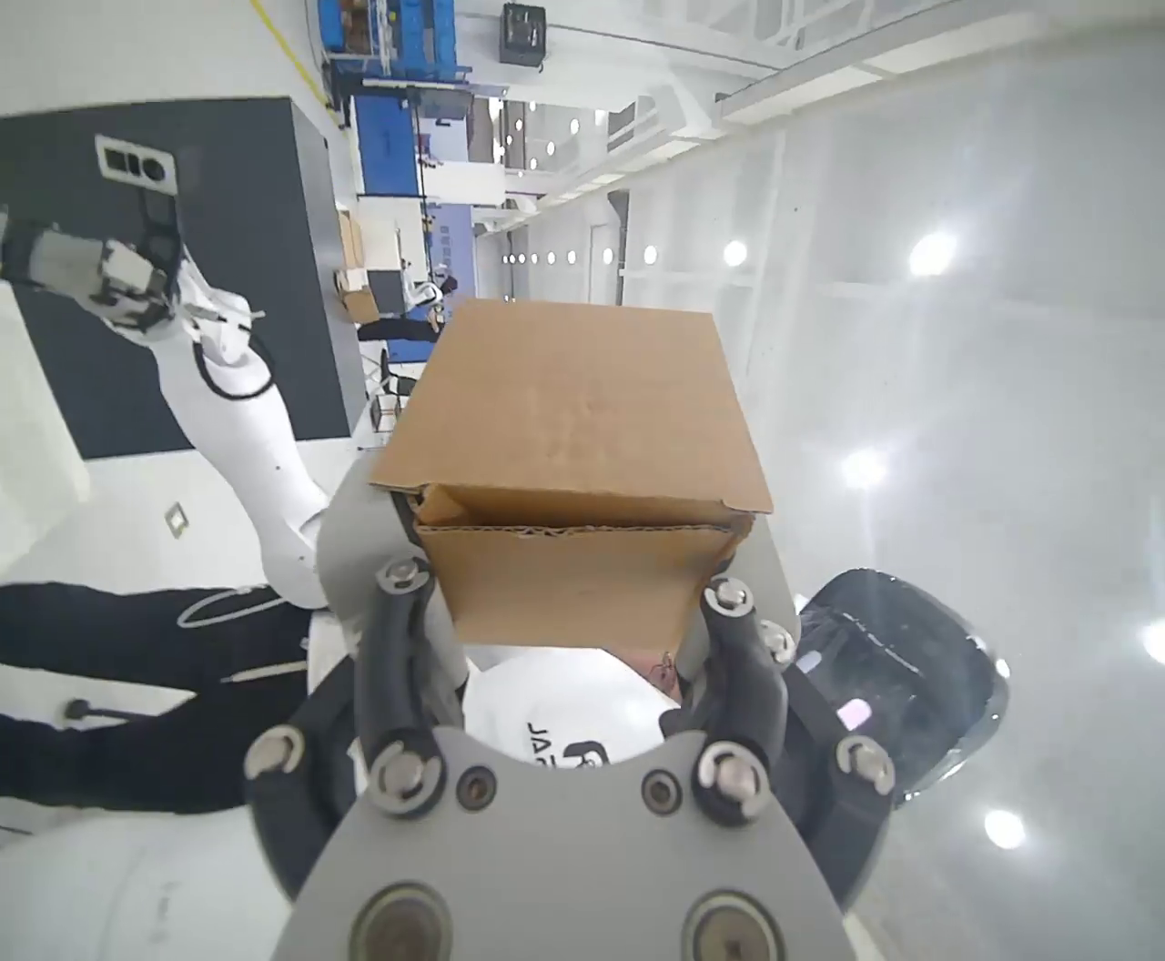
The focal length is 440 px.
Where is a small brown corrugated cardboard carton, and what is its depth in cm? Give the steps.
Position in the image: (576, 455)
Edges: (374, 466), (764, 483)
Span in the image = √((764 - 374)² + (483 - 466)²) = 390 px
Physical span ≈ 8.5 cm
Depth = focal length · physical span / span in the image = 440 · 8.5 / 390 = 9.6 cm
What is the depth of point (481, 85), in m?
5.332
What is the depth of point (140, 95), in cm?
157.6
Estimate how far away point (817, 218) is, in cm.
515.1
